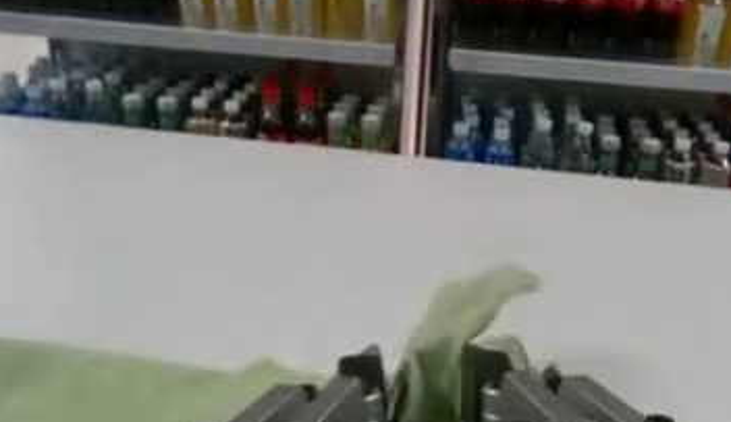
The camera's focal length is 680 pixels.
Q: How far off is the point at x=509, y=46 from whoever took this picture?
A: 50.3 in.
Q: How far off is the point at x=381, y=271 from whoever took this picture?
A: 15.4 in.
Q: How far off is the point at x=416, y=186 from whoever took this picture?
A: 19.8 in.
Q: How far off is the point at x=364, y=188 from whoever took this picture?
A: 19.5 in.
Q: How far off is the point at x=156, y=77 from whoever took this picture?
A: 62.4 in.
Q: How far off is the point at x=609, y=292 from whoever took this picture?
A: 14.9 in.
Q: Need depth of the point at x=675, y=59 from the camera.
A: 48.5 in.
